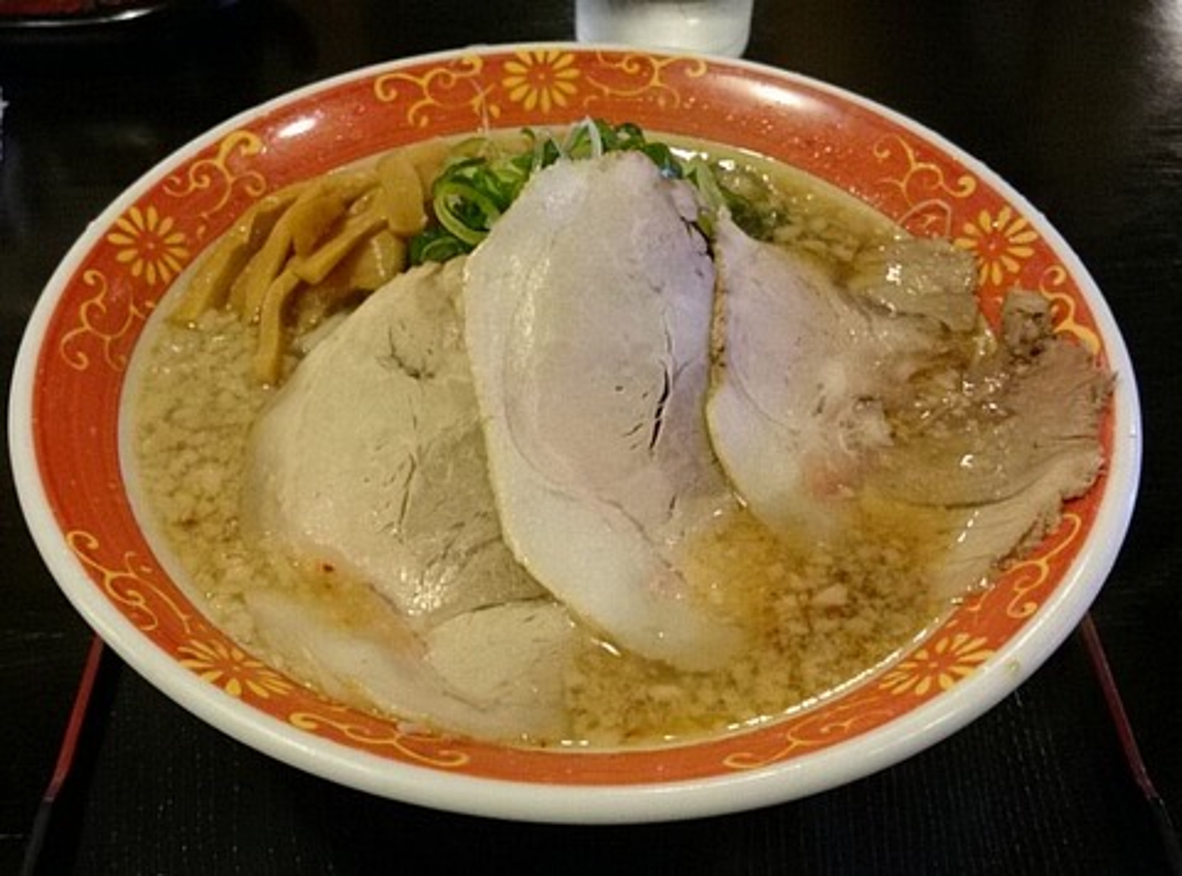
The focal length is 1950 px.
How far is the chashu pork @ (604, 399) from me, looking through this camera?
0.377 metres
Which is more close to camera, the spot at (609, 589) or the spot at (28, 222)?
the spot at (609, 589)
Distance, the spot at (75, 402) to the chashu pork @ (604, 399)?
0.107 metres
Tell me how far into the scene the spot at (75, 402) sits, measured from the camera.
0.390 metres
